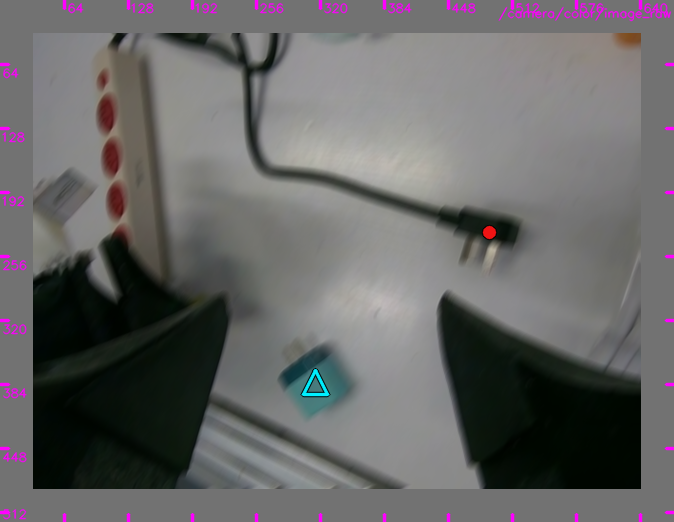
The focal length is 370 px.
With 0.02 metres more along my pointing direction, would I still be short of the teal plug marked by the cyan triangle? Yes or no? yes
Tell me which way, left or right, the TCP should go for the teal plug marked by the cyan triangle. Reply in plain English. The teal plug marked by the cyan triangle is positioned to the gripper's left.
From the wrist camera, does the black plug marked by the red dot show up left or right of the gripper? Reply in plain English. With respect to the fingers, the black plug marked by the red dot is located on the right.
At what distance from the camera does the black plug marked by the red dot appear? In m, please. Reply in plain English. From the viewpoint of this photo, the black plug marked by the red dot is 0.231 metres away.
